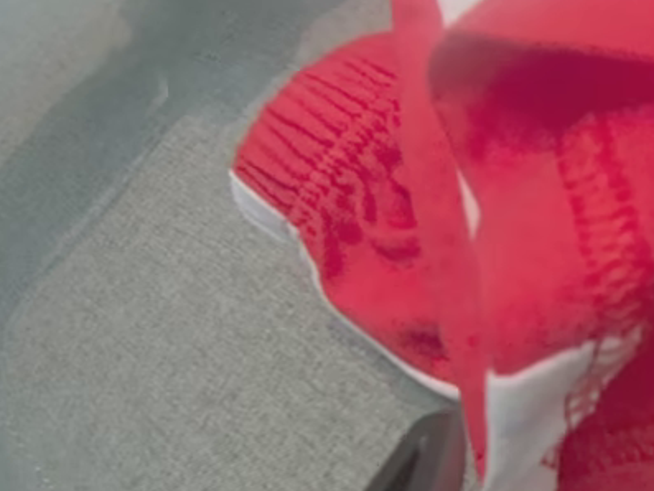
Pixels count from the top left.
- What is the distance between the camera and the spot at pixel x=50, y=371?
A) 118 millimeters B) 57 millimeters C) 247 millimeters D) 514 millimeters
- C
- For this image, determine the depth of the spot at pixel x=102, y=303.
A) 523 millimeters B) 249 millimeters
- B
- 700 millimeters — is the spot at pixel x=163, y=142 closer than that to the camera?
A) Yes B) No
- A
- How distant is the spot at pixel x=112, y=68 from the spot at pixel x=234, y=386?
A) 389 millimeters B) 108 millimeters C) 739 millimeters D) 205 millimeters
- D
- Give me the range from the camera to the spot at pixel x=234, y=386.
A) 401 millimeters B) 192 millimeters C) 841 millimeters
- B
